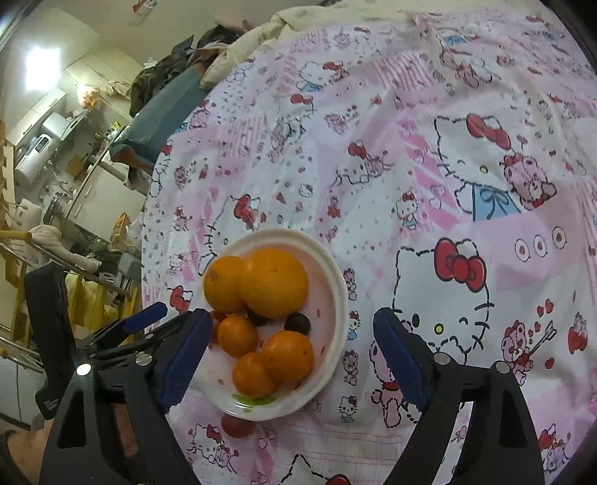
[request] From this vantage point, how far off is the spot at pixel (275, 312)?
[reply] 19.8 cm
[request] which is deeper the spot at pixel (467, 276) or the spot at pixel (296, 431)
[reply] The spot at pixel (296, 431)
[request] Which is at a greater distance from the camera, the spot at pixel (431, 321) or the spot at pixel (155, 66)?
[reply] The spot at pixel (155, 66)
[request] From this vantage point, how far off is the spot at pixel (98, 172)?
[reply] 174.5 cm
[request] How far does the camera sit from the spot at pixel (174, 91)?
[reply] 49.6 cm
